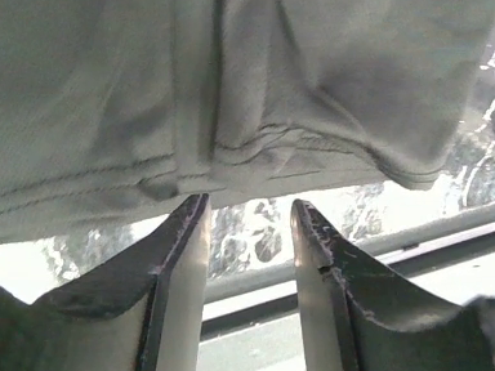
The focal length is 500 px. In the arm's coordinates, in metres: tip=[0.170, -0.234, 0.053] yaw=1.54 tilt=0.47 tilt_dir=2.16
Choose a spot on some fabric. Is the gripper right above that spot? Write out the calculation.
Fabric: at (102, 27)
Going straight down, the gripper lands at: (204, 133)
Error right in the picture ≈ -0.029 m
Error up in the picture ≈ 0.045 m
Picture right, in the arm's axes = (cos(yaw), sin(yaw)) = (cos(1.54), sin(1.54)) = (0.031, 1.000)
Picture up, in the arm's axes = (-sin(yaw), cos(yaw)) = (-1.000, 0.031)
Move = error right · picture right + error up · picture up = -0.029 · (0.031, 1.000) + 0.045 · (-1.000, 0.031) = (-0.046, -0.028) m
Target = tip + move = (0.170, -0.234) + (-0.046, -0.028) = (0.124, -0.262) m
Distance to move = √((-0.046)² + (-0.028)²) = 0.054 m
Lined up (within 0.02 m)? 0.054 ≥ 0.02, so no
